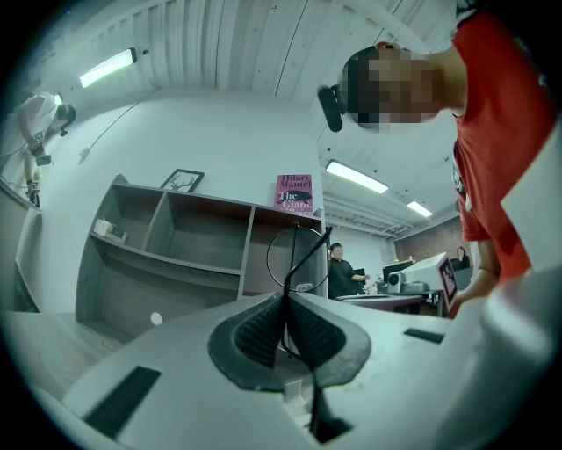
**For the spot at [164, 161] and the spot at [226, 299], which is farther from the camera?**
the spot at [164, 161]

**Check whether the distance from the camera to the spot at [254, 125] is below 40 centimeters.**
Nope.

**How far from the camera would you say the spot at [222, 221] is?**
50.1 centimeters.

**What's the camera depth reading for the spot at [264, 107]?**
Depth: 99.1 centimeters.

**how far is the spot at [239, 119] from the spot at [164, 161] in real life**
Somewhere around 61.3 centimeters.

